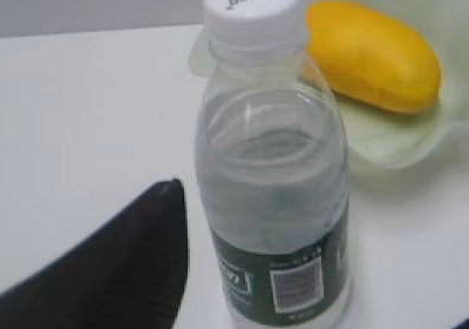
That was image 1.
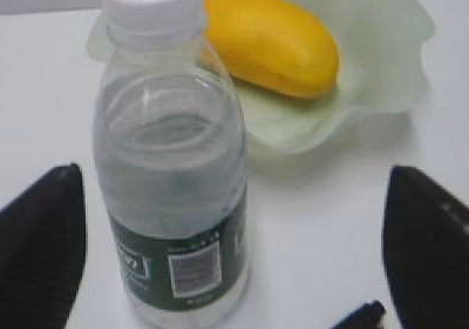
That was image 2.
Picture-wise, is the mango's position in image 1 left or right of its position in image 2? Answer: Right
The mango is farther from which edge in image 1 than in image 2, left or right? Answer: Left
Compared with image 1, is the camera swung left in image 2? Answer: No
